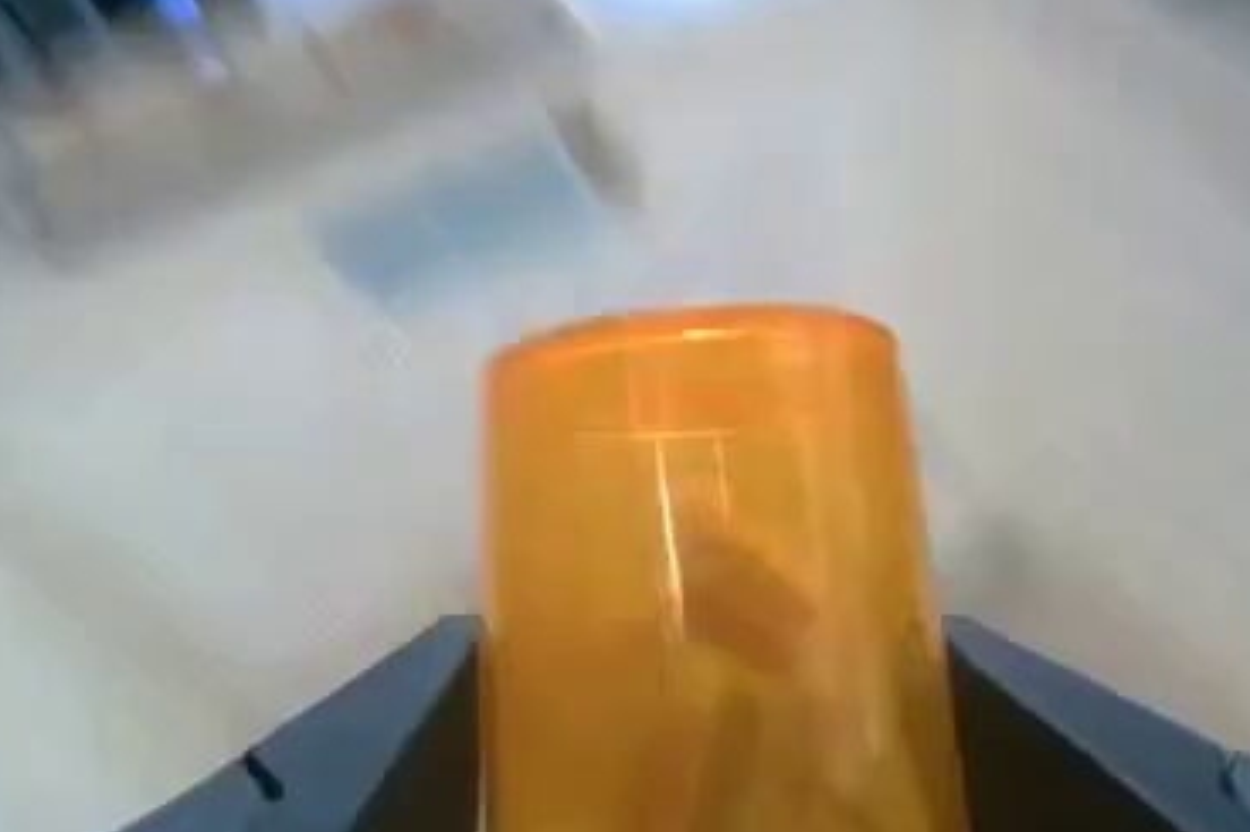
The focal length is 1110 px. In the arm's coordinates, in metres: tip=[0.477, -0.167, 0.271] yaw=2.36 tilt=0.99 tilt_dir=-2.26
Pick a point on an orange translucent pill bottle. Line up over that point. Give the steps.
Orange translucent pill bottle: at (708, 562)
Spot straight below the gripper: (734, 683)
Gap right in the picture ≈ -0.001 m
Gap up in the picture ≈ 0.000 m
Picture right, in the arm's axes = (cos(yaw), sin(yaw)) = (cos(2.36), sin(2.36)) = (-0.710, 0.704)
Picture up, in the arm's axes = (-sin(yaw), cos(yaw)) = (-0.704, -0.710)
Move = gap right × picture right + gap up × picture up = -0.001 × (-0.710, 0.704) + 0.000 × (-0.704, -0.710) = (0.001, -0.001) m
New position = tip + move = (0.477, -0.167) + (0.001, -0.001) = (0.478, -0.168) m
Distance to move = √(0.001² + (-0.001)²) = 0.001 m
Already lined up (within 0.02 m)? 0.001 < 0.02, so yes
